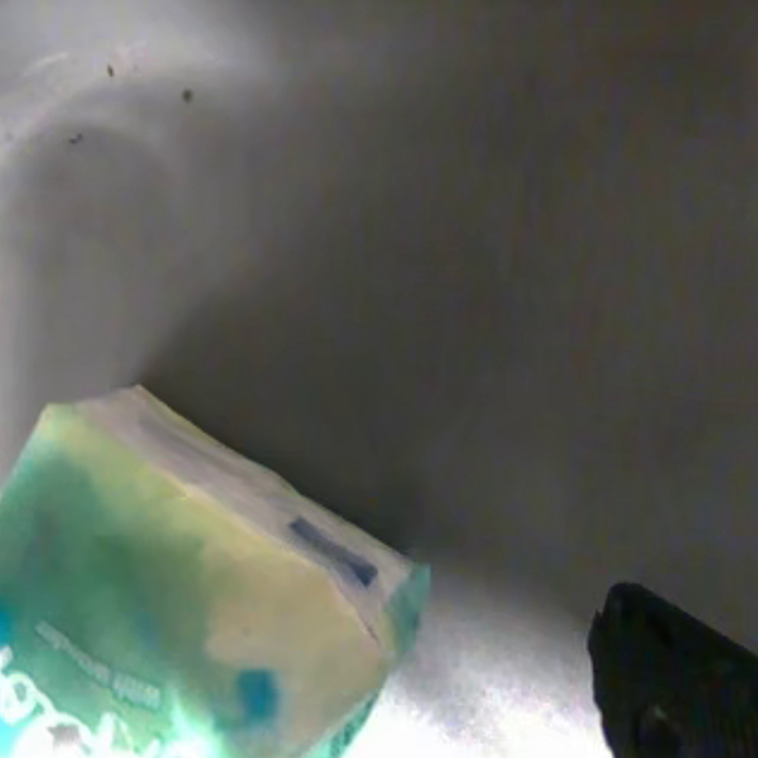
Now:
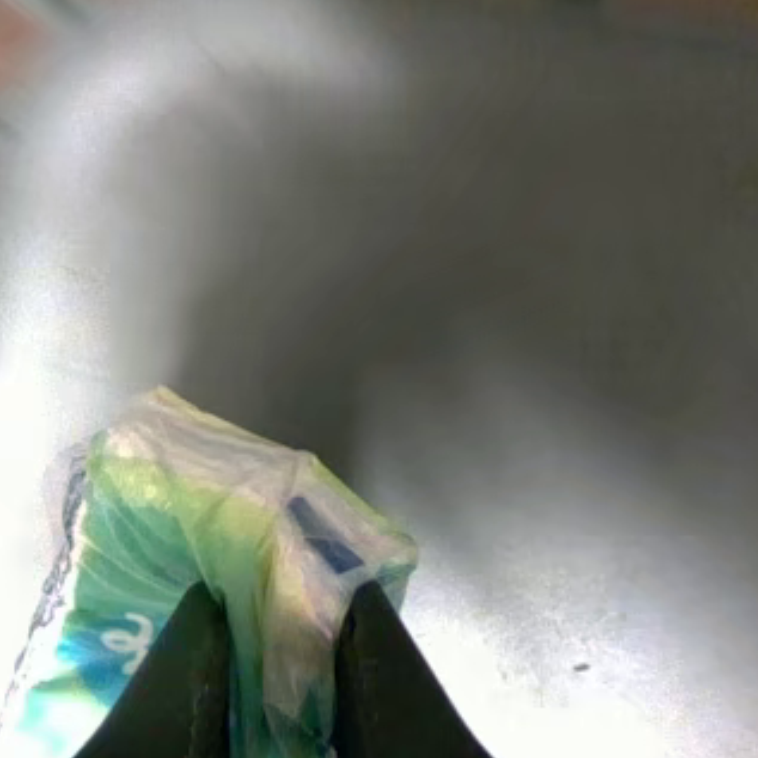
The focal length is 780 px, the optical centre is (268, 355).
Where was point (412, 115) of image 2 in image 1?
[358, 116]
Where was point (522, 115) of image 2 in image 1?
[501, 99]
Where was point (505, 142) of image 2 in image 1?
[483, 137]
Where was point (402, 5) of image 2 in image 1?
out of view
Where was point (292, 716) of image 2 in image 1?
moved
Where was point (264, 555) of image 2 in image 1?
moved
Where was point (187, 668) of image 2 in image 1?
on the gripper
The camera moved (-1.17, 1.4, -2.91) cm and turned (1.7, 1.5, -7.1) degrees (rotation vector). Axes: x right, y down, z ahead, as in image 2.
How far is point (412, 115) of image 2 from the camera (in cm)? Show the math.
In image 1: (358, 116)
Lens distortion: small
Corrected for the turn = (358, 116) rotated by (-1.7, -1.5, 7.1) degrees = (364, 153)
Shift in x = 364 − 412 = -48 px
Pixels from centre = 364 − 268 = 96 px
Depth = (focal length × move right − pixels from centre × move ahead) ÷ shift = (780 × (-1.17) − 96 × (-2.91)) ÷ (-48) = (-912.6 − (-279.36)) ÷ (-48) = -633.24 ÷ (-48) = 13.2 cm
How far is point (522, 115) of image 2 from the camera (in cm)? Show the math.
In image 1: (501, 99)
Lens distortion: small
Corrected for the turn = (501, 99) rotated by (-1.7, -1.5, 7.1) degrees = (505, 155)
Shift in y = 155 − 115 = 40 px
Pixels from centre = 155 − 355 = -200 px
Depth = (focal length × move down − pixels from centre × move ahead) ÷ shift = (780 × 1.4 − (-200) × (-2.91)) ÷ 40 = (1092 − 582) ÷ 40 = 510 ÷ 40 = 12.8 cm
